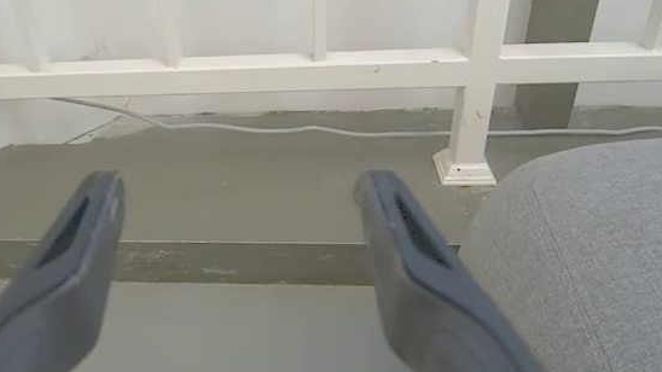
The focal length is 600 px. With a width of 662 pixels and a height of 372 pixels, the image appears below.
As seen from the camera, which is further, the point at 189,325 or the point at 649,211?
the point at 189,325

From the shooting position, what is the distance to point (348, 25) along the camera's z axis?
97.1cm

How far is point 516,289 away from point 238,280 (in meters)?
0.452

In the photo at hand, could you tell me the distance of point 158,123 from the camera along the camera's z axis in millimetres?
993

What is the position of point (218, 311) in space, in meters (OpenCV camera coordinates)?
(-0.145, 0.162, 0.763)

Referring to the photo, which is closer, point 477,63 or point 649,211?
point 649,211

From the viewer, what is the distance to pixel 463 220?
0.797 metres

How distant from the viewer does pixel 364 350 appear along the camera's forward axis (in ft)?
2.374

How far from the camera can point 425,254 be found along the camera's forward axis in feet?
0.318

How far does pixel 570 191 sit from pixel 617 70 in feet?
1.367

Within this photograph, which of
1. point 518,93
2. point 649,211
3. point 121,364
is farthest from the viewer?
point 518,93

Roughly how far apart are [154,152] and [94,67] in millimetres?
204

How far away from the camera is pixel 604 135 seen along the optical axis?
0.976m

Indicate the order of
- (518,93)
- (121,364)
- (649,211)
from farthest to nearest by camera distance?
(518,93)
(121,364)
(649,211)

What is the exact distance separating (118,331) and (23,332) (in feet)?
2.336

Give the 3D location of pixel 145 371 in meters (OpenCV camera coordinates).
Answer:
(-0.217, 0.220, 0.687)

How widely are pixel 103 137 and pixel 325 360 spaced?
0.548 m

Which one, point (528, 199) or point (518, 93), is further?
point (518, 93)

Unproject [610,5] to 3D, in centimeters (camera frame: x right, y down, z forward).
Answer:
(40.7, -26.8, 93.9)

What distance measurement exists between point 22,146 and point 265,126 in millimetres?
427

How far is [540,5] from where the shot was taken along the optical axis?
38.15 inches

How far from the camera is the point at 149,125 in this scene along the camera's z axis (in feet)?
3.300

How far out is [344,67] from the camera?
76.6cm
